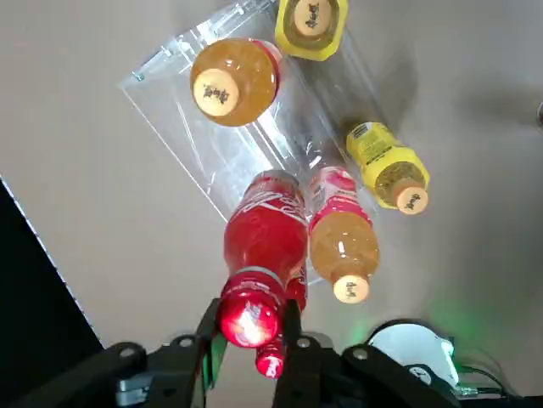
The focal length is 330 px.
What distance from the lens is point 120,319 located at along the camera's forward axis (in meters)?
0.726

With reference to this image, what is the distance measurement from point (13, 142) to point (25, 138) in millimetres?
26

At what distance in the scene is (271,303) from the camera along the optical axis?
13.6cm

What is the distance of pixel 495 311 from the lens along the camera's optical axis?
62.6cm

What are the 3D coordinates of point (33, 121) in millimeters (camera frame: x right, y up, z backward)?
(-393, 144, -536)

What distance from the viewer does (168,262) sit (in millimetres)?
642

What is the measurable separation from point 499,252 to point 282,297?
0.579 m

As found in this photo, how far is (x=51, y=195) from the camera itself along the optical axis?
23.47 inches

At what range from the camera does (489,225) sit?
0.549 m

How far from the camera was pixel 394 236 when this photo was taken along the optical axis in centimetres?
57.3

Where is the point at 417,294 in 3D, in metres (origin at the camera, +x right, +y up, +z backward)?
(0.276, -0.163, -0.624)

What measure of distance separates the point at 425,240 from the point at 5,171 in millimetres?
753

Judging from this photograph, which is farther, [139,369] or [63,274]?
[63,274]

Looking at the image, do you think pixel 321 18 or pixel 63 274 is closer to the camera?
pixel 321 18

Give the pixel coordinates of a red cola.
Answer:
(267, 222)

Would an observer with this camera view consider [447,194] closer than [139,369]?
No

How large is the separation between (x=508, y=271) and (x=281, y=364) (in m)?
0.535

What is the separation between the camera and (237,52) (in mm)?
234

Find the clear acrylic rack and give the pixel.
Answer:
(173, 115)
